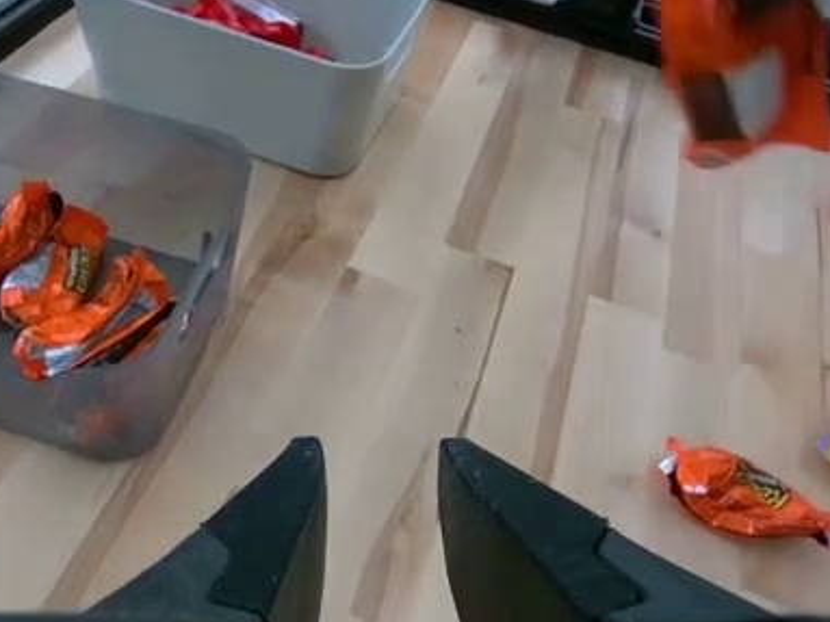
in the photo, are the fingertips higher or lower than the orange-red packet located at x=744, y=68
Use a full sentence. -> In the photo, the fingertips appear lower than the orange-red packet located at x=744, y=68.
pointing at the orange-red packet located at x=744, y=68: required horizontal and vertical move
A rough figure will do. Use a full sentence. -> To line the gripper up with the orange-red packet located at x=744, y=68, it should move 0.11 m to the right and 0.06 m up.
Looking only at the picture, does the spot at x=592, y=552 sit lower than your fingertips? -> Yes.
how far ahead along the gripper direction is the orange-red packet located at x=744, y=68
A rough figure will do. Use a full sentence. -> Looking down the gripper's axis, the fingertips are behind the orange-red packet located at x=744, y=68 by 0.12 m.
